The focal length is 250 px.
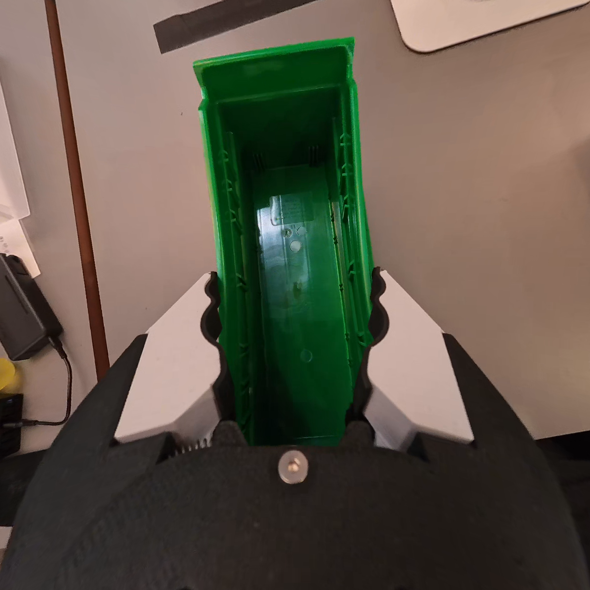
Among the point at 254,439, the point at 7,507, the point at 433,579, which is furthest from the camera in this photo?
the point at 7,507

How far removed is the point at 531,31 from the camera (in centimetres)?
29.0

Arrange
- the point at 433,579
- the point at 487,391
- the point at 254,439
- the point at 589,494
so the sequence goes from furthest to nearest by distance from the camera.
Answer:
the point at 589,494, the point at 254,439, the point at 487,391, the point at 433,579

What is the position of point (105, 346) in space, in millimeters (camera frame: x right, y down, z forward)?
(-239, 65, 311)

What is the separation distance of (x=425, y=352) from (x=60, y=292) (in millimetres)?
423

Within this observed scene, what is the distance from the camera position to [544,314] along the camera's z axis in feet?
0.864

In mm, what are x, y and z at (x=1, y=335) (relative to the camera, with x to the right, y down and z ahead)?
(-355, 49, 299)

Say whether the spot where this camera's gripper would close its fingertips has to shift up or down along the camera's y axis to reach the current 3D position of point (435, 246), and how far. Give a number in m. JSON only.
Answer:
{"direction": "up", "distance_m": 0.039}

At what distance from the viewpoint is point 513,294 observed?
0.881 ft

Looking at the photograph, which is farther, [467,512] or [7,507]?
[7,507]

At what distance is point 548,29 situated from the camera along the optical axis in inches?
11.36

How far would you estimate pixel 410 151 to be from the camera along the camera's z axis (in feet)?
0.964

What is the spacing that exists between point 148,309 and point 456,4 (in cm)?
52.8

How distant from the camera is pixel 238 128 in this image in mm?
206

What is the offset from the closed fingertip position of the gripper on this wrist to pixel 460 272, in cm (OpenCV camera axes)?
(18.5, -1.0, 12.4)

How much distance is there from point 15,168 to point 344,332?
1.609 ft

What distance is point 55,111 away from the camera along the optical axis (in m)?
0.347

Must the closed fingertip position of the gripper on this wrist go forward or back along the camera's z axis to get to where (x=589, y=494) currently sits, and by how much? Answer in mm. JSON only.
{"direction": "forward", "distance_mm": 97}

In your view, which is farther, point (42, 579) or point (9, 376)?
point (9, 376)

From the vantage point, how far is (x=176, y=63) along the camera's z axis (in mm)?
337

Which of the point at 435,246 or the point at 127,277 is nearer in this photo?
the point at 435,246

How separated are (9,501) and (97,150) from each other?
45.5cm

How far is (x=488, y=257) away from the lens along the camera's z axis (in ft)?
0.900

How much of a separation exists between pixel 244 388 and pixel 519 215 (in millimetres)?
338

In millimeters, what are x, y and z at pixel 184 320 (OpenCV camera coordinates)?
(-42, 10, 93)

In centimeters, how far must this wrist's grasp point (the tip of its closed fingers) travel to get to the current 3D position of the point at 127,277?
27.1
